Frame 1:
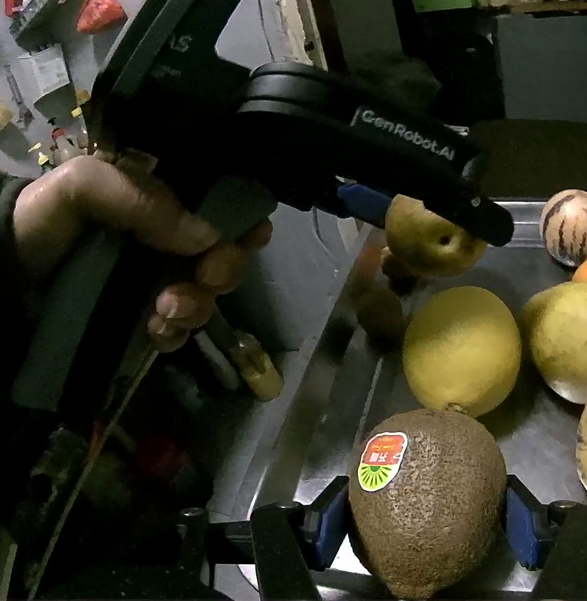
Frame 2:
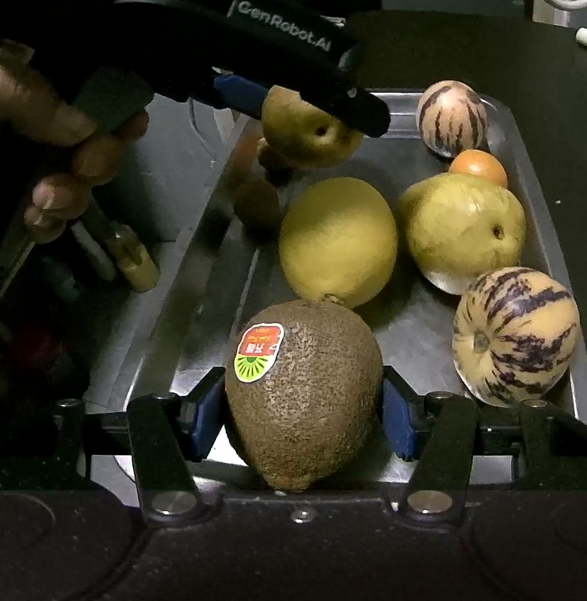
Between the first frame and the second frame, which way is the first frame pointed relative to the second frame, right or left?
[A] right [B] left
B
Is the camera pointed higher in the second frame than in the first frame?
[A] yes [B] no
B
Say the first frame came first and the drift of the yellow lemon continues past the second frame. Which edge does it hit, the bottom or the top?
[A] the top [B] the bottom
A
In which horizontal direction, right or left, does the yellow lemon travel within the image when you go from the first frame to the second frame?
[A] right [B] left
B
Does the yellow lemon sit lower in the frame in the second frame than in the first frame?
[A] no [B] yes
A
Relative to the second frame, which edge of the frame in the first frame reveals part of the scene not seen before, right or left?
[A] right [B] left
B
